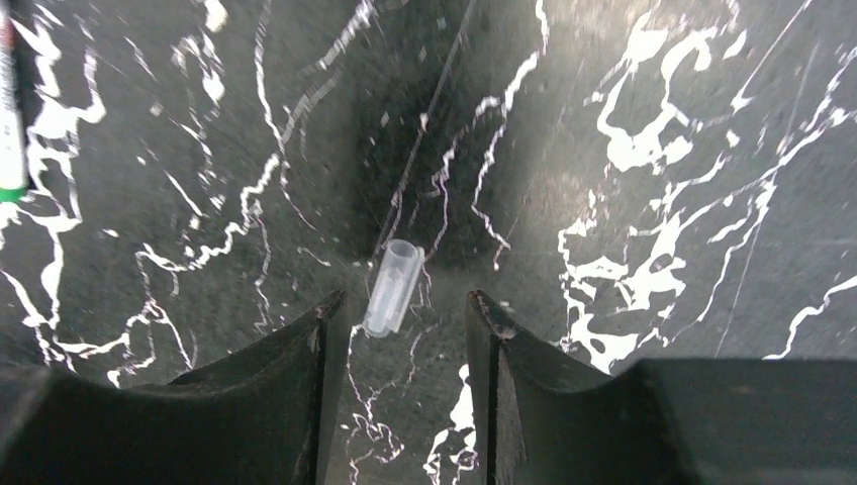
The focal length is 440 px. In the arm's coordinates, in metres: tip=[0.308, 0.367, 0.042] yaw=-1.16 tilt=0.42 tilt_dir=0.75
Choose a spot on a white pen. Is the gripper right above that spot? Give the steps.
White pen: at (10, 167)
Spot straight below the gripper: (412, 278)
Offset right in the picture ≈ -0.148 m
Offset up in the picture ≈ 0.037 m
Picture right, in the arm's axes = (cos(yaw), sin(yaw)) = (cos(-1.16), sin(-1.16)) = (0.399, -0.917)
Picture up, in the arm's axes = (-sin(yaw), cos(yaw)) = (0.917, 0.399)
Move = offset right * picture right + offset up * picture up = -0.148 * (0.399, -0.917) + 0.037 * (0.917, 0.399) = (-0.025, 0.150) m
Goal = tip + move = (0.308, 0.367) + (-0.025, 0.150) = (0.283, 0.517) m
Distance to move = sqrt((-0.025)^2 + 0.150^2) = 0.152 m
Lined up (within 0.02 m)? 0.152 >= 0.02, so no
